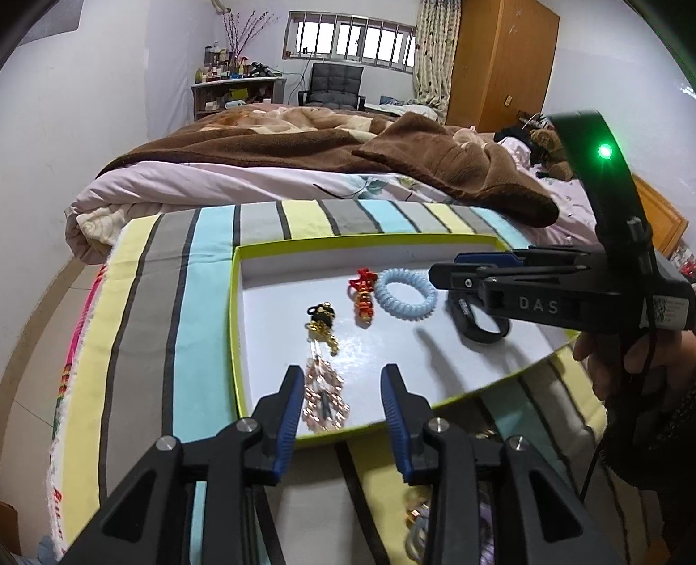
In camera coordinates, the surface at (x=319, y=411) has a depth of 0.148 m.
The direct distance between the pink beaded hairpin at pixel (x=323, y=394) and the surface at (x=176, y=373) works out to 0.099 m.
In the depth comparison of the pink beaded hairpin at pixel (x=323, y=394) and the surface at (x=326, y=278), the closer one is the pink beaded hairpin at pixel (x=323, y=394).
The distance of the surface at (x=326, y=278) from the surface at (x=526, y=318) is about 0.163 m.
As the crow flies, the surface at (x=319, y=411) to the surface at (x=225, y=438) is 0.091 m.
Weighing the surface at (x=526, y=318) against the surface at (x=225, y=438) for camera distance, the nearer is the surface at (x=225, y=438).
